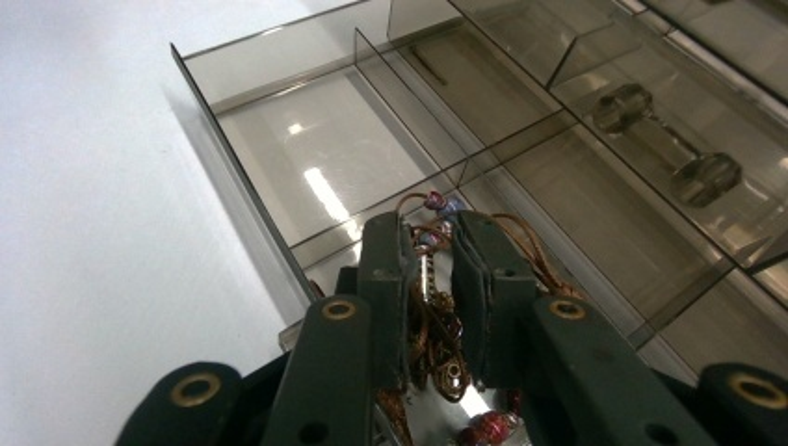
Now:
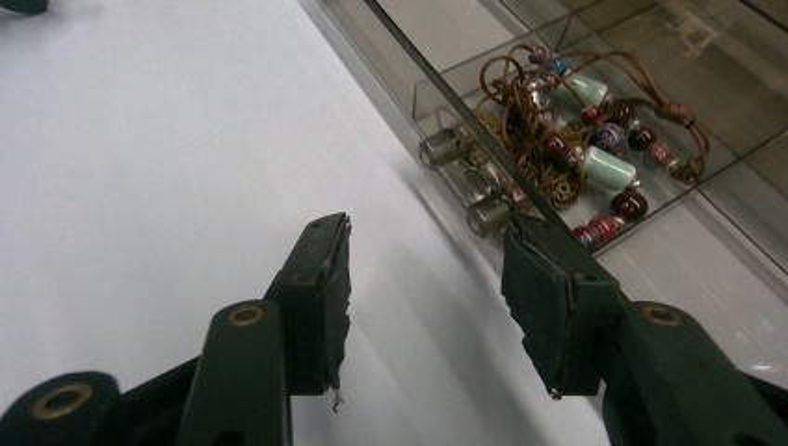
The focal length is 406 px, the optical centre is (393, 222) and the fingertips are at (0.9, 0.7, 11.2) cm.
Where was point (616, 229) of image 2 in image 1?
[507, 430]
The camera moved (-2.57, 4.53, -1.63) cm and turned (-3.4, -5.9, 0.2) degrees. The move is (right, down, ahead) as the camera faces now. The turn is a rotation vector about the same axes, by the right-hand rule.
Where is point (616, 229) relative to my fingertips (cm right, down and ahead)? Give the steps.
In image 1: (507, 430)
Lens distortion: small
Corrected for the turn = (507, 430) rotated by (3.4, 5.9, -0.2) degrees = (550, 407)
Parallax in y = 407 − 229 = 178 px
Pixels from centre = 407 − 222 = 185 px
Depth = (focal length × move down − pixels from centre × move ahead) ÷ parallax = (406 × 4.53 − 185 × (-1.63)) ÷ 178 = (1839.18 − (-301.55)) ÷ 178 = 2140.73 ÷ 178 = 12.0 cm
Right of the camera = (x − centre x) × depth ÷ focal length = (616 − 393) × 12.0 ÷ 406 = 6.6 cm
Down from the camera = (y − centre y) × depth ÷ focal length = (229 − 222) × 12.0 ÷ 406 = 0.2 cm
From the fingertips = (right, down, depth) − fingertips = (6.6, 0.2, 12.0) − (0.9, 0.7, 11.2) = (5.7, -0.5, 0.8) cm
Is that point where the fingertips would close? no
